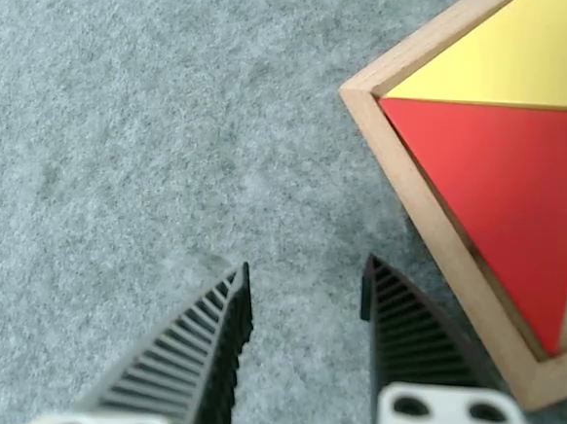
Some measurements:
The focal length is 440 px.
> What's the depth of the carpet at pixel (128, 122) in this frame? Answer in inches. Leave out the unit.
9
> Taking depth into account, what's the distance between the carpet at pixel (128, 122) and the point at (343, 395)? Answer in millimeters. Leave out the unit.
171
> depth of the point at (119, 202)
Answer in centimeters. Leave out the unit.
22
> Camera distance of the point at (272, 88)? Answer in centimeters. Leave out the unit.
20
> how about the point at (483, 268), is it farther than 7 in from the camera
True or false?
False
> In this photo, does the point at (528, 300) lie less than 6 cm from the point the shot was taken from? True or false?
False
